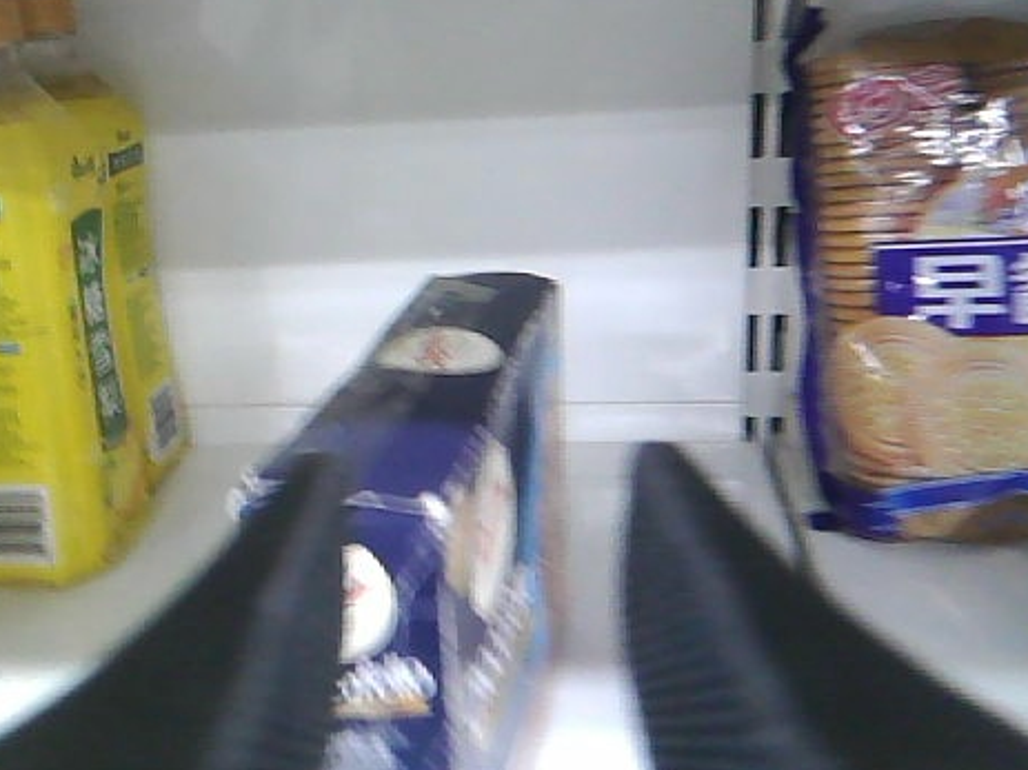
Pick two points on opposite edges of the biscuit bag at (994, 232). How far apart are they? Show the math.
True span ≈ 18.3 cm
Edge pixels: (994, 21), (994, 538)
Apparent span = 538 - 21 = 517 px
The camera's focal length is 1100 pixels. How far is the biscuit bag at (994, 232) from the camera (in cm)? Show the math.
Depth = focal length * true span / apparent span = 1100 * 18.3 / 517 = 38.9 cm
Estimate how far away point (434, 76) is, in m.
0.47
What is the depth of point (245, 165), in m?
0.49
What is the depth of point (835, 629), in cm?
8.1
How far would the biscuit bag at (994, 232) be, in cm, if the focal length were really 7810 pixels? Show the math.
Depth = focal length * true span / apparent span = 7810 * 18.3 / 517 = 276.4 cm
